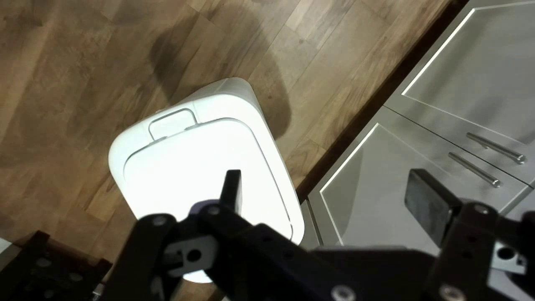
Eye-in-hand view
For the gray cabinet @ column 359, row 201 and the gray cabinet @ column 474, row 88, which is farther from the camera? gray cabinet @ column 359, row 201
